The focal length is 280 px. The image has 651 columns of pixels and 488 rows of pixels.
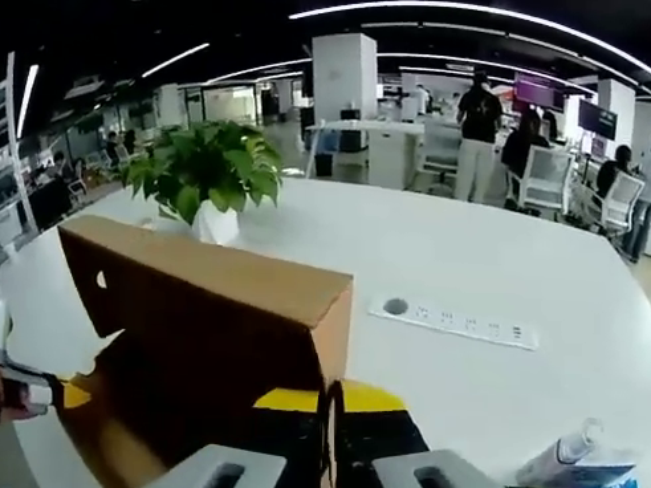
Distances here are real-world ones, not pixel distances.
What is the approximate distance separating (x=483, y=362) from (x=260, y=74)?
6.51 metres

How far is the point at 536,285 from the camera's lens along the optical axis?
457 millimetres

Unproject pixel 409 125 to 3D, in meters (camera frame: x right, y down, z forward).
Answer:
(1.055, -1.514, 3.234)

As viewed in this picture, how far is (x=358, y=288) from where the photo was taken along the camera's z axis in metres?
0.49

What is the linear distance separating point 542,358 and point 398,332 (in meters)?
0.24

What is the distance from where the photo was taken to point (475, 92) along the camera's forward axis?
2089 millimetres

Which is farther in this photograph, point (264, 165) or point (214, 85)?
point (214, 85)

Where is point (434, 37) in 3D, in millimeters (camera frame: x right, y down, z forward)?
(2212, -4276, 4317)

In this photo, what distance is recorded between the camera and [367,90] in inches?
192.88

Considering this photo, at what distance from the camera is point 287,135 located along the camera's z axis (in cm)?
532.9

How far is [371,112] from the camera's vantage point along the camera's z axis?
512.7 centimetres

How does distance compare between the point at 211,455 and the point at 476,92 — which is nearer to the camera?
the point at 211,455

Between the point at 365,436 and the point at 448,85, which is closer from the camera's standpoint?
the point at 365,436

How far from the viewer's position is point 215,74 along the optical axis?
5.13 m

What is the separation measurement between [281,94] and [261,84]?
535 millimetres

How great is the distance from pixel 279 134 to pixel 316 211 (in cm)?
509.7

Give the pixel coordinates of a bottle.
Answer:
(565, 458)

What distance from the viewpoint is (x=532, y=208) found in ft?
6.45

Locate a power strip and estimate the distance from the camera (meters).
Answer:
[458, 321], 0.402 meters
